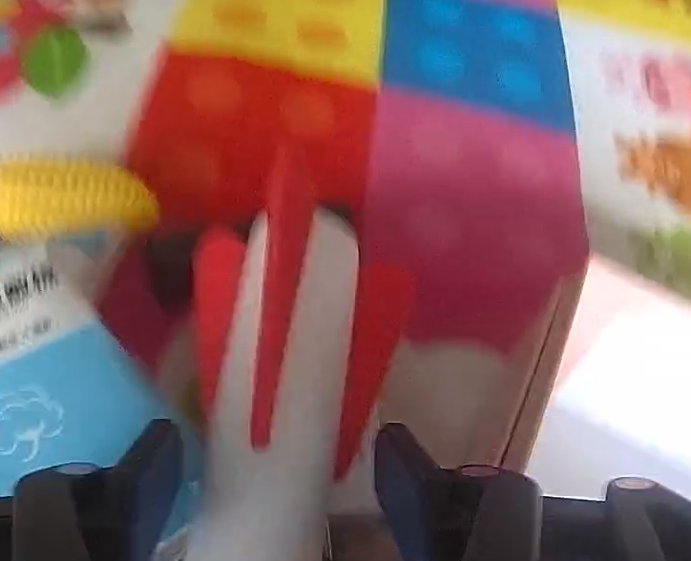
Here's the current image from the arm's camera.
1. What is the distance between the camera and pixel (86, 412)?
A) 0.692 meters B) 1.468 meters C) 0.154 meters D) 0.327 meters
C)
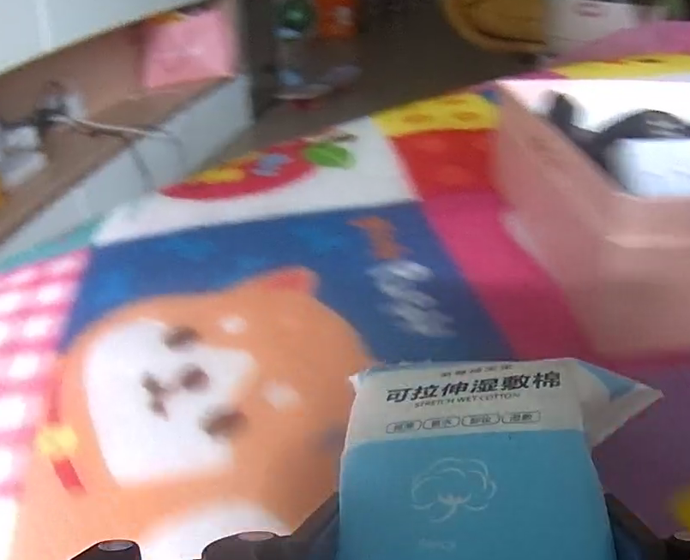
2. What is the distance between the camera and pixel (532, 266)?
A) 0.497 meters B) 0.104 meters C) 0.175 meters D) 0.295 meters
D)
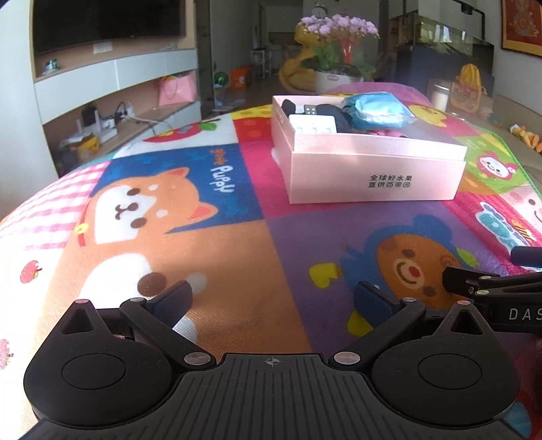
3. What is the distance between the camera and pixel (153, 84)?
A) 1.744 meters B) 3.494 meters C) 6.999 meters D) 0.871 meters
A)
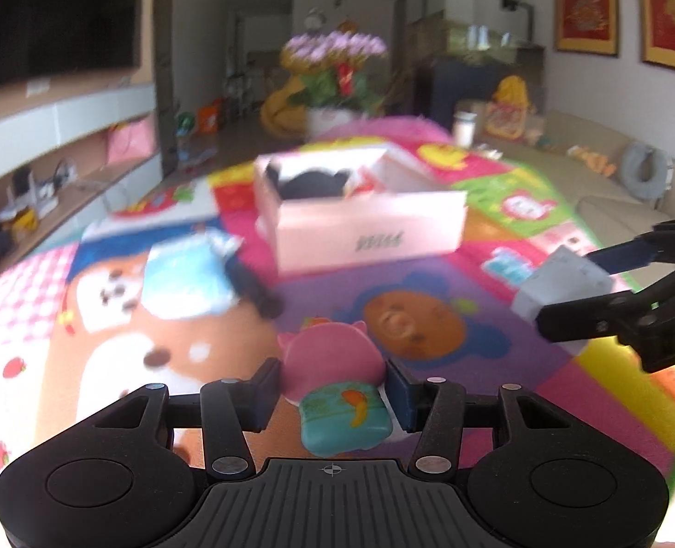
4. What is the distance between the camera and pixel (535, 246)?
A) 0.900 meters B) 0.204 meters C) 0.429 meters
C)
